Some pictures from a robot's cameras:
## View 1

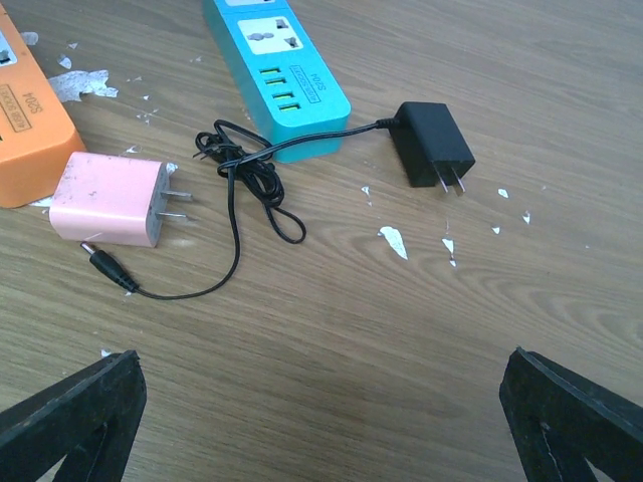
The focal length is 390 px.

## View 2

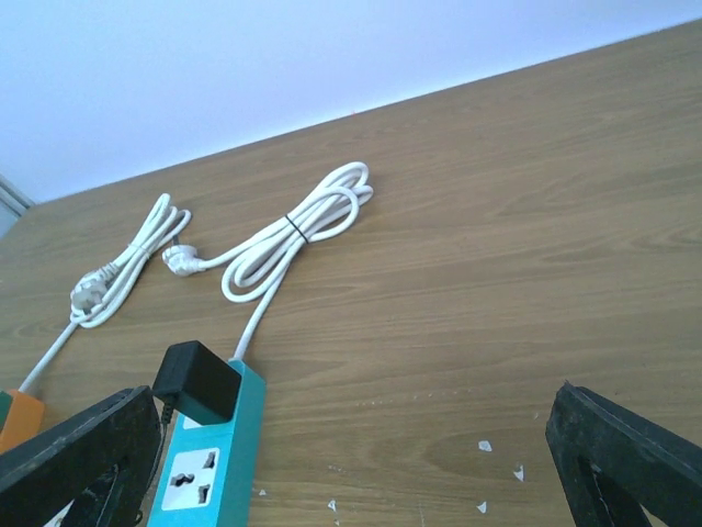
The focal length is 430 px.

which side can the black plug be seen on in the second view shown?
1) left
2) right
1)
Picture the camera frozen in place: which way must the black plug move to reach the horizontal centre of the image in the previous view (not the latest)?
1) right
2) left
2)
